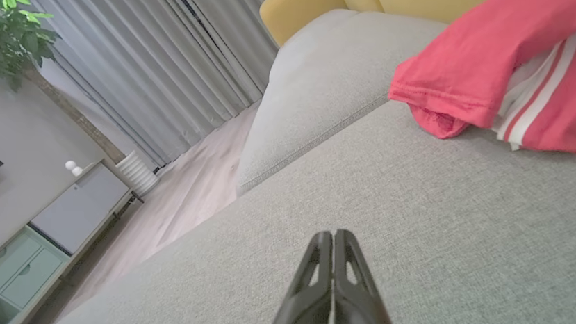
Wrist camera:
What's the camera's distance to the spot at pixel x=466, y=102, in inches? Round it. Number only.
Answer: 9
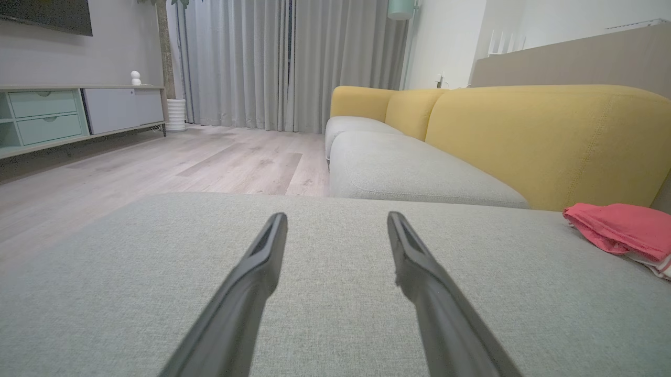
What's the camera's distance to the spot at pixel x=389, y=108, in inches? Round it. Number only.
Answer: 104
